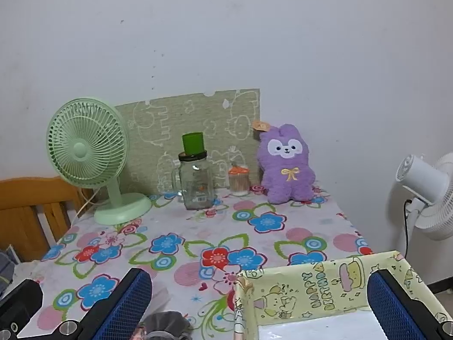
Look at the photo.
Suppose the white floor fan stays put and the purple plush rabbit is blown toward it. Would the purple plush rabbit drift to the right in the photo? yes
If a reach ended at the white floor fan instead of the purple plush rabbit, which way must the arm go to fix it, left or right? left
